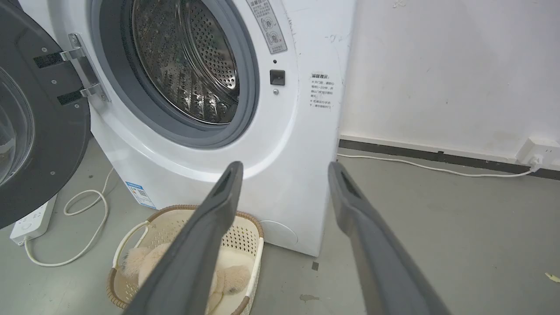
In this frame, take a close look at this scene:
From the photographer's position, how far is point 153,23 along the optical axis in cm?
43.0

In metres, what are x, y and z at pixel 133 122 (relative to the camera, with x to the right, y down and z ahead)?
(-0.336, -0.076, 0.492)

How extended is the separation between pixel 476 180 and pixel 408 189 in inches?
10.53

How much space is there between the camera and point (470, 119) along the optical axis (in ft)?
2.35

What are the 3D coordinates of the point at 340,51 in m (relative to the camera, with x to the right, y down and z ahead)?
(0.073, -0.123, 0.251)

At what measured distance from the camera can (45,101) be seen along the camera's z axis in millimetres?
381

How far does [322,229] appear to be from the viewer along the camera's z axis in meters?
0.47

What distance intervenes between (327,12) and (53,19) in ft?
1.61

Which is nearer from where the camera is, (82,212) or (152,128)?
(152,128)

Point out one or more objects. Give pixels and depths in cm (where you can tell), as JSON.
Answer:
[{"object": "power strip", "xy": [26, 222]}, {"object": "looped cord", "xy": [106, 210]}, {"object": "basket", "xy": [249, 228], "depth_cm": 52.7}]

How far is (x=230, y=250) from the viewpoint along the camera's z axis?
1.950 ft

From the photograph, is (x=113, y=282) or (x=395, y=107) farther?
(x=395, y=107)

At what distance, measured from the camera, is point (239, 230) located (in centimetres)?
54.8

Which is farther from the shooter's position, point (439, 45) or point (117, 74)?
point (439, 45)

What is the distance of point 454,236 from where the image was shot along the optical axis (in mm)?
603

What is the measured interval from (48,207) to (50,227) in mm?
78

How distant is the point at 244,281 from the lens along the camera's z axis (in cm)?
52.4

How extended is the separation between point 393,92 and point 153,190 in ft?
2.78
